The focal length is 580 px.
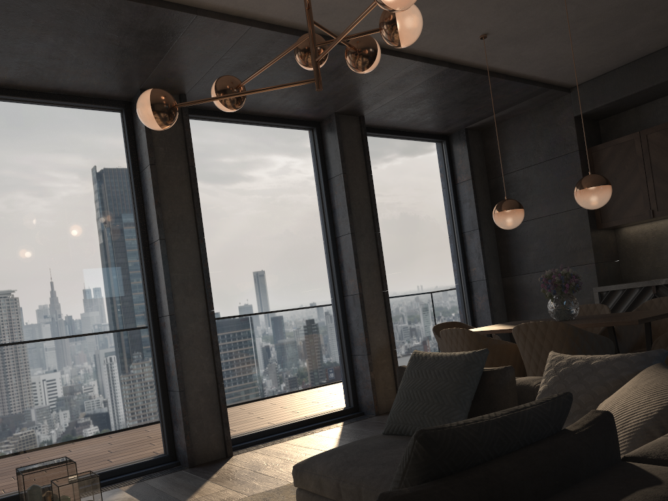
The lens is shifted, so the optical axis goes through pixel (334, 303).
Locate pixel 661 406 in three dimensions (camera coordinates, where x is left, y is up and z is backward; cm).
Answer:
(-101, -32, -177)

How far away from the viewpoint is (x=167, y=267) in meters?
4.54

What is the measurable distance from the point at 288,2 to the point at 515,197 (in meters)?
3.92

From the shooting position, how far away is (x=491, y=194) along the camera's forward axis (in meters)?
6.98

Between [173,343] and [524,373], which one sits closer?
[524,373]

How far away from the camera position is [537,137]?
21.0 feet

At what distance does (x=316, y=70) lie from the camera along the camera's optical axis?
2604mm

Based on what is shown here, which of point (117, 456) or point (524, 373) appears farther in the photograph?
point (117, 456)

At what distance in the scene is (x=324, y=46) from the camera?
3.13m

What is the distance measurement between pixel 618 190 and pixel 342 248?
2891 mm

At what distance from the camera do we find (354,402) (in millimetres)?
5795

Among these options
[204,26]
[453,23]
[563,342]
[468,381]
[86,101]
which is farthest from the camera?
[86,101]

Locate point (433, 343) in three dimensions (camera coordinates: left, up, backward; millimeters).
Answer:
(-1135, -458, -6575)

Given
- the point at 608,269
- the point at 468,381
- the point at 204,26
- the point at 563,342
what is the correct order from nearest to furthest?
1. the point at 468,381
2. the point at 563,342
3. the point at 204,26
4. the point at 608,269

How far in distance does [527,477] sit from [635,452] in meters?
0.46

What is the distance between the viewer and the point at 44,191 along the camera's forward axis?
4.34 meters

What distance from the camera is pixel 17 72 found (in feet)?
13.2

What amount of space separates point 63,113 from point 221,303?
1.95 metres

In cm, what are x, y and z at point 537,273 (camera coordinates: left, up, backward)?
(-232, 34, -657)

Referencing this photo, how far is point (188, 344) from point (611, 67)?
15.7 ft

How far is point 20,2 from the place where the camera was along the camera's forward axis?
3.23 meters

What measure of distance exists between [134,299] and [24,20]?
2071 mm
